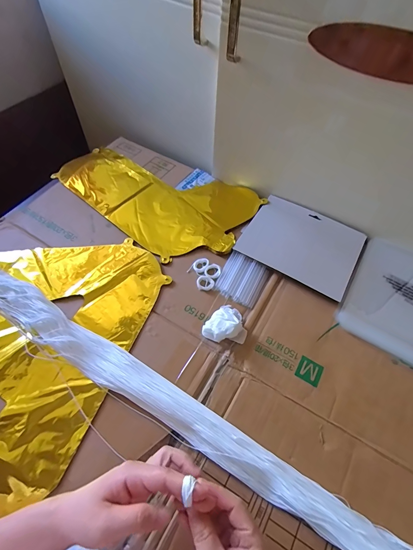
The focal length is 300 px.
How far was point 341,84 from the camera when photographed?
0.617 meters

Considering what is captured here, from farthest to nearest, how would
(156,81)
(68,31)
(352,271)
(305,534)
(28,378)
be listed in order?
(156,81), (68,31), (352,271), (28,378), (305,534)

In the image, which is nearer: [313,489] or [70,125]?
[313,489]

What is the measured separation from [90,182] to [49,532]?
0.561 metres

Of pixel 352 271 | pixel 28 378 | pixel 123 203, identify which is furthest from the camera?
pixel 123 203

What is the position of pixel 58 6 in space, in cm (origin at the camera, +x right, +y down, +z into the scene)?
(-37.0, -67.3, 74.0)

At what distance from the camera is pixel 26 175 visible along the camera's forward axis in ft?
3.034

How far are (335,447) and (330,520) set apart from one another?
7.7 centimetres

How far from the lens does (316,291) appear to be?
19.19 inches

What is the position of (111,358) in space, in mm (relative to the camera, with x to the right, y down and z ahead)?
(-128, 114, 400)

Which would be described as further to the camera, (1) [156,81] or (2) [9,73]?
(1) [156,81]

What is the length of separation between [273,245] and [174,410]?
1.031ft

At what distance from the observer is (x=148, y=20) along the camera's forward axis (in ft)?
3.405

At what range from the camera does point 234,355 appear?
0.426 m

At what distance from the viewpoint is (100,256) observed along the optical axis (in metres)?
0.503

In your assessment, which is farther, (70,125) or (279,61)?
(70,125)

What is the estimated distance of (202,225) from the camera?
1.809 ft

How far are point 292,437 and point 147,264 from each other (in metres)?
0.330

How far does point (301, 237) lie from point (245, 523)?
0.423 metres

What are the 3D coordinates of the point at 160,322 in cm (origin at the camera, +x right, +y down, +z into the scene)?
(-7.1, 7.2, 45.0)

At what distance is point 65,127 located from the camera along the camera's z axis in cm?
93.1

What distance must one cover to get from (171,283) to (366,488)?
1.216ft

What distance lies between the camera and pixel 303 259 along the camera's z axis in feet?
1.677
